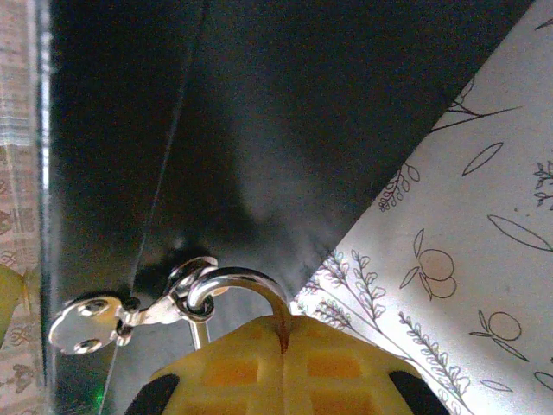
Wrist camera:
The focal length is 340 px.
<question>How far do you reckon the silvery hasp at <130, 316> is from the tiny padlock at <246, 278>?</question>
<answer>Around 3.2cm</answer>
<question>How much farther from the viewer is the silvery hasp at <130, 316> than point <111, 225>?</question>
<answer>Around 2.1cm</answer>
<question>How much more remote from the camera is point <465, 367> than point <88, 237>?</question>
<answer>Around 2.5cm</answer>
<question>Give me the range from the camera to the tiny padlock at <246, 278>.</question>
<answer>Around 8.0cm</answer>
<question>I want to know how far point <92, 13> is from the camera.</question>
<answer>Around 3.9cm</answer>
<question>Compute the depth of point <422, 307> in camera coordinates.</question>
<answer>Around 9.6cm</answer>
